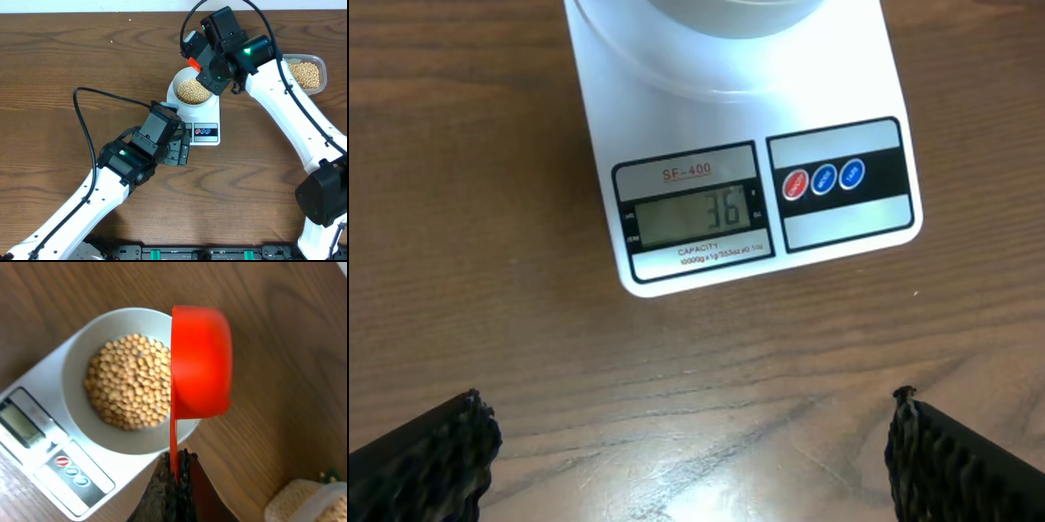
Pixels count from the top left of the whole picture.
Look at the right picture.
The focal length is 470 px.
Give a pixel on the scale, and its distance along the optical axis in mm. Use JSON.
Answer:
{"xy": [727, 145], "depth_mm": 218}

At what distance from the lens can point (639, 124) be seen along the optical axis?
0.700 feet

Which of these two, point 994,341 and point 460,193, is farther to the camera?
point 994,341

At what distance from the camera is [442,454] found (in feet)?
0.282

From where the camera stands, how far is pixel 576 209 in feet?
0.754

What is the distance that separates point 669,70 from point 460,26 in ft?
0.365

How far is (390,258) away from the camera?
0.218m

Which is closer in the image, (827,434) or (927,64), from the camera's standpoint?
(827,434)

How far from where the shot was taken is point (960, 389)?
244 mm

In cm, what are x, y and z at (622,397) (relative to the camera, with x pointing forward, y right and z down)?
(22.5, -3.6, 6.5)

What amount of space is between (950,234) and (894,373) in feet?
0.262

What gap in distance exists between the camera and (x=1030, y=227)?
0.839 feet

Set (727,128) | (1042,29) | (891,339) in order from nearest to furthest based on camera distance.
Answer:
1. (727,128)
2. (891,339)
3. (1042,29)

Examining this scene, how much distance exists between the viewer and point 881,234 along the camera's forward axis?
9.04 inches

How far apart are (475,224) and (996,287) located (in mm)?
269

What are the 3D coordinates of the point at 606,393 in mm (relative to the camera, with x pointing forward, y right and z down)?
(224, -43, 63)

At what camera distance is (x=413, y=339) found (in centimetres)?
21.7

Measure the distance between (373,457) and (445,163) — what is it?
0.187 m
